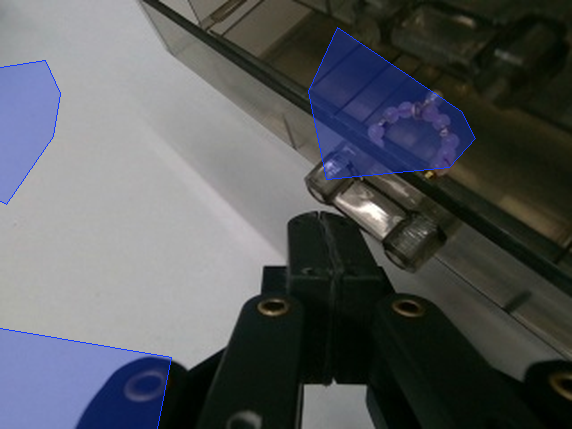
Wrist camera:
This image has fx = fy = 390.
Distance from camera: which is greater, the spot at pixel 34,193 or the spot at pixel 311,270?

spot at pixel 34,193

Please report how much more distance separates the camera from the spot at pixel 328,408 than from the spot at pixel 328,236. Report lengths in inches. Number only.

1.4

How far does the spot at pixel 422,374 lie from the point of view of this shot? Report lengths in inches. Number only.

2.0

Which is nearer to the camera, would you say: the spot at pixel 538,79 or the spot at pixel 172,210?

spot at pixel 538,79

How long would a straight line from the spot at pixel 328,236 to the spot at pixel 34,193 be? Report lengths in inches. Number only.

7.2

